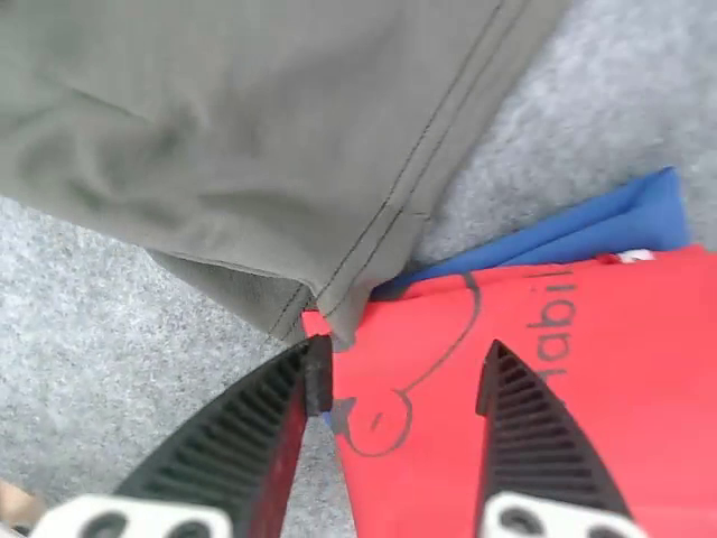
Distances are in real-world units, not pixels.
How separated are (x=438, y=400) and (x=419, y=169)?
92mm

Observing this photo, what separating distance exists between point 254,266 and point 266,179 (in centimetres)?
3.6

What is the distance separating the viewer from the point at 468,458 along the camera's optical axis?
0.193m

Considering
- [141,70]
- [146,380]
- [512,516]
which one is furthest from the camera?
[146,380]

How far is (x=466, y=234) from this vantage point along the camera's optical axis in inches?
8.65

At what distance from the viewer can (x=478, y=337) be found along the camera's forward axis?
19.1 centimetres

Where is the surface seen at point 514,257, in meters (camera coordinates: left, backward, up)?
(-0.066, -0.209, 0.003)

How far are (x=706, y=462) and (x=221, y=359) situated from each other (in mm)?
199

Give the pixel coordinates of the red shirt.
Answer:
(604, 447)

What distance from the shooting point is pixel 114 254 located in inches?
8.33

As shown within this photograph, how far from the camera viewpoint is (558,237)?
20.7 cm

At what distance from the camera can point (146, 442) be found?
24.2 cm

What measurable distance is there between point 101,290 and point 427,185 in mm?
145

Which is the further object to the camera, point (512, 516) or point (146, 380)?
point (146, 380)

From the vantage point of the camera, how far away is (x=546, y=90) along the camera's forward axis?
0.658 feet

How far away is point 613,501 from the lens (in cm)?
7.9

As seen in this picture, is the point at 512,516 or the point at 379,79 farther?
the point at 379,79

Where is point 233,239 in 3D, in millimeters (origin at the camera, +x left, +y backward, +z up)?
(50, -211, 11)
